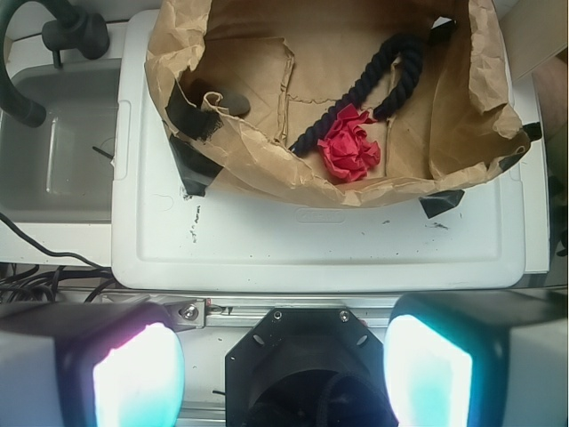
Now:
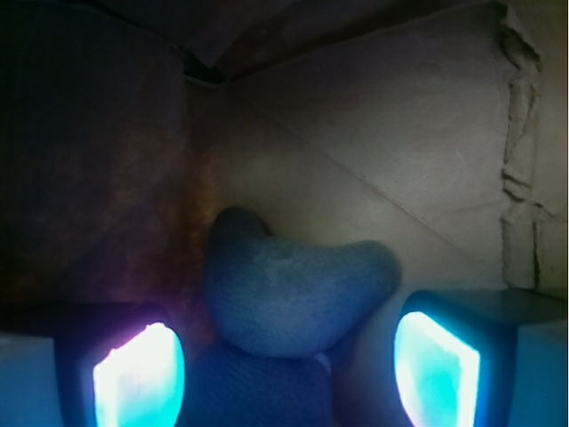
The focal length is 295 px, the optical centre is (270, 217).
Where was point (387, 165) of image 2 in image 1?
[248, 79]
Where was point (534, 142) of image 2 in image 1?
[289, 80]
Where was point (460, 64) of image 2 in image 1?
[273, 55]
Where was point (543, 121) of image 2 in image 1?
[292, 75]
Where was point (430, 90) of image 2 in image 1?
[264, 61]
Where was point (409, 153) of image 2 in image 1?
[255, 77]
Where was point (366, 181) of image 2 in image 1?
[242, 83]
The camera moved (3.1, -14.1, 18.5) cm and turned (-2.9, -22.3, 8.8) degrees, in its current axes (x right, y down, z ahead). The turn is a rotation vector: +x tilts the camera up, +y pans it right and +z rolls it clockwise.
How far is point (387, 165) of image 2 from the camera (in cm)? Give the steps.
In image 1: (248, 79)
Lens distortion: small
Without the rotation = (248, 79) rotated by (2.9, 22.3, -8.8) degrees = (342, 51)
Parallax in y = 51 - 165 = -114 px
Pixels from centre = 51 - 217 = -166 px
Depth = (focal length × move down - pixels from centre × move ahead) / parallax = (295 × (-14.1) - (-166) × 18.5) / (-114) = (-4159.5 - (-3071)) / (-114) = -1088.5 / (-114) = 9.5 cm
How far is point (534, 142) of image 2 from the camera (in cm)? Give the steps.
In image 1: (289, 80)
Lens distortion: too large to triangulate
Depth ≈ 7.4 cm
